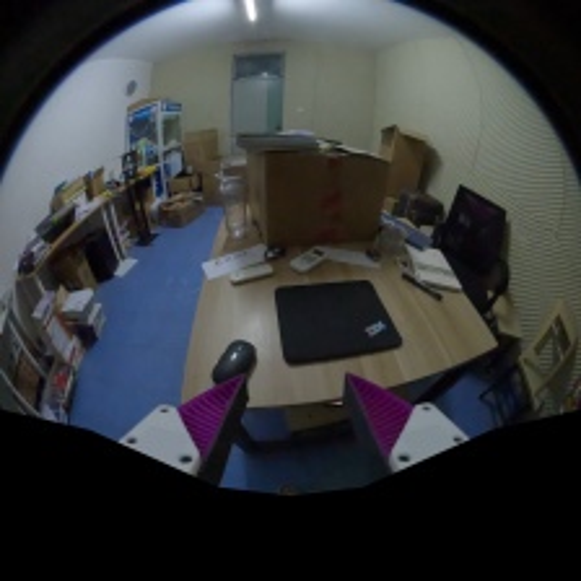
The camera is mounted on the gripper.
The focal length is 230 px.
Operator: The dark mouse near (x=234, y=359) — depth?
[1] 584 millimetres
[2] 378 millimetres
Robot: [2]
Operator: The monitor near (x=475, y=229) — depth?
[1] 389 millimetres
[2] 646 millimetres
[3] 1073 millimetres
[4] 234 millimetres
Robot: [3]
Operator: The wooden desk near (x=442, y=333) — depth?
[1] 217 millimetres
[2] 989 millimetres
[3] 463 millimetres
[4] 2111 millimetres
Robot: [3]
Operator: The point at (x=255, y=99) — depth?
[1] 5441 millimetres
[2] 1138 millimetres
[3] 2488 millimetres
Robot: [3]
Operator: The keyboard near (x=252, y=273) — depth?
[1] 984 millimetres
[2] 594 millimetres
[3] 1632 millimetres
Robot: [2]
